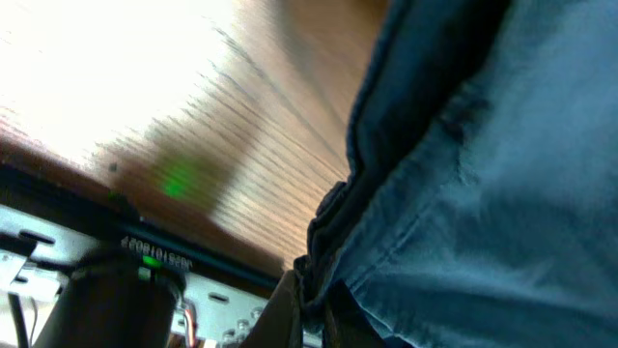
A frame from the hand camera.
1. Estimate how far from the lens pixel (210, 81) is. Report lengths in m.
0.156 m
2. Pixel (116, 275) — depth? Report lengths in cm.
17.0 cm
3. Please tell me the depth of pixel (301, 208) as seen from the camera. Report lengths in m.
0.218 m
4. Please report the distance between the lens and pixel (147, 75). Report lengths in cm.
15.0 cm
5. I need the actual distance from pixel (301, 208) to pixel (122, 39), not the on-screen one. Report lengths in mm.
139 mm
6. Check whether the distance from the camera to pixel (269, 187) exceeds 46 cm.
no
